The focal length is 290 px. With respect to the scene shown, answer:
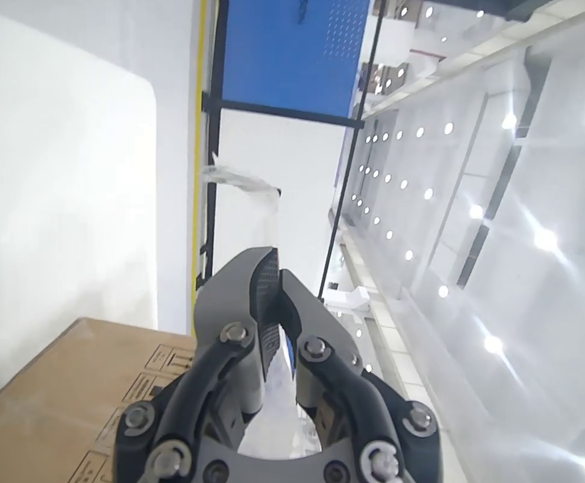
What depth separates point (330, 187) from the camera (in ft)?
7.70

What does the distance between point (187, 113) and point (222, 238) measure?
1.01 m

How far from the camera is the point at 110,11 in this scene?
1077mm

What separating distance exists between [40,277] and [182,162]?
6.158 ft

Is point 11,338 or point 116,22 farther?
point 116,22

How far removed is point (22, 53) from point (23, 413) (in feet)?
0.92

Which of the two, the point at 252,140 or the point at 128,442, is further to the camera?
the point at 252,140

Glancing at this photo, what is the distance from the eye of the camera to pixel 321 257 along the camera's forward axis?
99.61 inches

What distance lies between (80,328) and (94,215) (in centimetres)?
12.6

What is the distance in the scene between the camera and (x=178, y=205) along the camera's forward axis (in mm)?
1989

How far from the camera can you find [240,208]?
7.966 feet

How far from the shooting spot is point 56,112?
0.819 ft

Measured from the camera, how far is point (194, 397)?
0.230 ft

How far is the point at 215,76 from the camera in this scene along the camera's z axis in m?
2.15

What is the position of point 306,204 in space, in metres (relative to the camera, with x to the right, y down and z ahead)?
(0.115, -0.299, 2.397)

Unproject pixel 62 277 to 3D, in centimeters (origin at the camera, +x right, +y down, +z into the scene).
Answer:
(-23.3, 3.6, 27.2)

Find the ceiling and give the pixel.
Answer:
[487,254]

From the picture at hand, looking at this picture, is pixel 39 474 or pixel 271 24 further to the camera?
pixel 271 24
